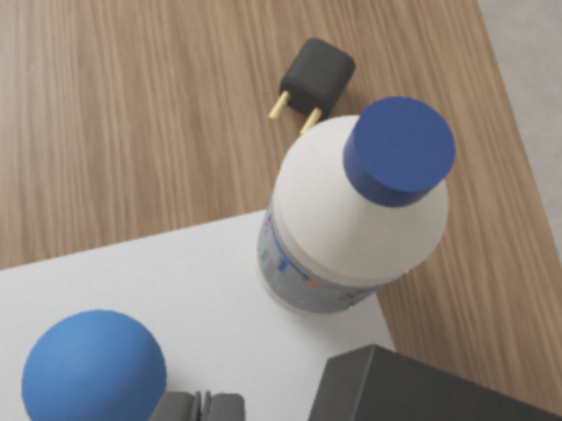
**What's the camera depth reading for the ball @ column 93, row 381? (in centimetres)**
18.7

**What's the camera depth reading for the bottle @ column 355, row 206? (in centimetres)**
16.6

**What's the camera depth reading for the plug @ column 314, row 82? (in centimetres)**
28.3

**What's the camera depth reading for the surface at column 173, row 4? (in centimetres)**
31.8

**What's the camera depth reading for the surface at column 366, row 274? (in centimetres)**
17.9

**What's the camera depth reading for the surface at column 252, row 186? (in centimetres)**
28.6

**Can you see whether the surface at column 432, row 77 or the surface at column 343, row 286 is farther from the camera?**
surface at column 432, row 77

